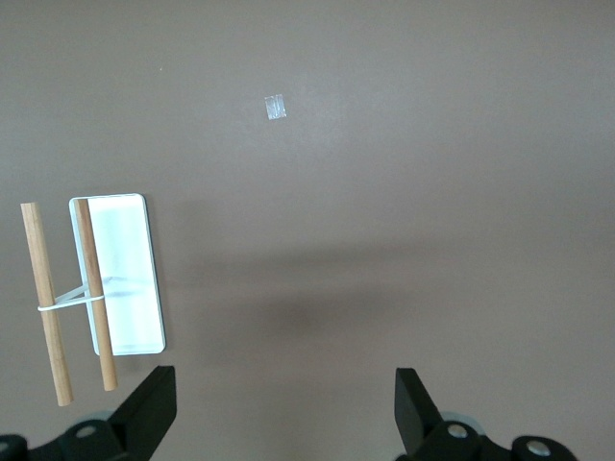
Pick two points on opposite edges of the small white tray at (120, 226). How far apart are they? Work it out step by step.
Actual span: about 24.2 cm
Opposite edges: (106, 196), (129, 353)
Span in the image = sqrt((129 - 106)^2 + (353 - 196)^2) = 159 px
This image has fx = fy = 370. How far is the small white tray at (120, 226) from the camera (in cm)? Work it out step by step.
Depth = focal length * actual span / span in the image = 370 * 24.2 / 159 = 56.3 cm
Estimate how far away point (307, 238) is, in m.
0.540
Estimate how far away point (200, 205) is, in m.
0.535
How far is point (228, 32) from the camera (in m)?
0.498
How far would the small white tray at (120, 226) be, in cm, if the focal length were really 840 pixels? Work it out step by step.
Depth = focal length * actual span / span in the image = 840 * 24.2 / 159 = 127.8 cm
